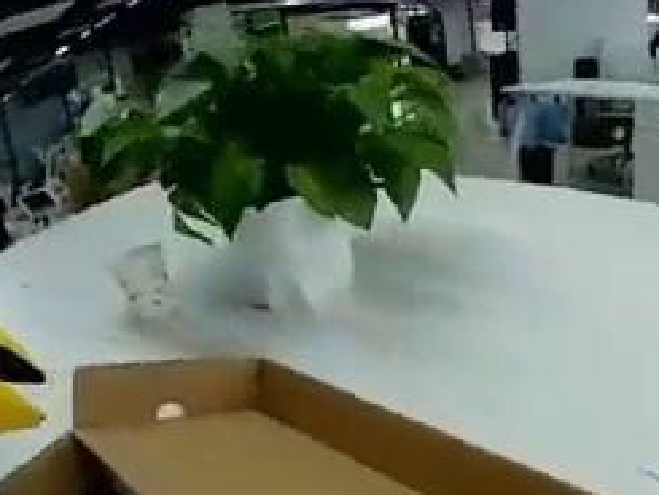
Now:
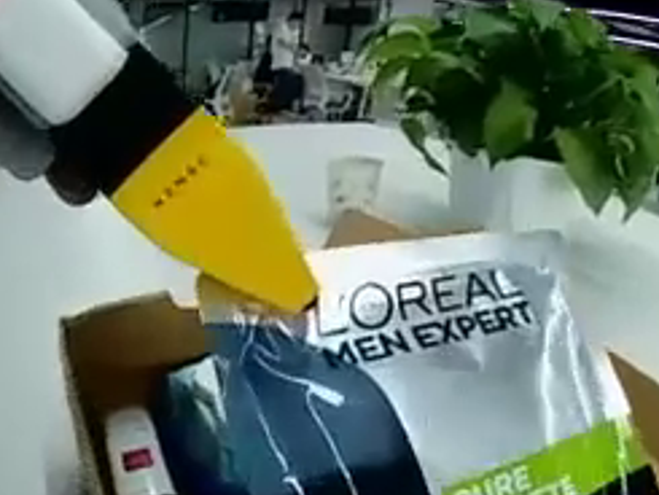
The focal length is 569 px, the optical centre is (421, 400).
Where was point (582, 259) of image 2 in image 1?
[394, 267]
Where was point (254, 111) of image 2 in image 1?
[90, 181]
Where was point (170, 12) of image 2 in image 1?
out of view
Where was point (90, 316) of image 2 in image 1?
out of view
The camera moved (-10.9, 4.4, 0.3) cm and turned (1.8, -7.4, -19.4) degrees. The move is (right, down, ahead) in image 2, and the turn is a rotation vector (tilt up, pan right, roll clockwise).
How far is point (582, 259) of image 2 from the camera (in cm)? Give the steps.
In image 1: (394, 267)
Lens distortion: too large to triangulate
Depth by eye ≈ 68.2 cm
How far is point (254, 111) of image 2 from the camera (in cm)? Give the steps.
In image 1: (90, 181)
Lens distortion: too large to triangulate
Depth by eye ≈ 468.5 cm
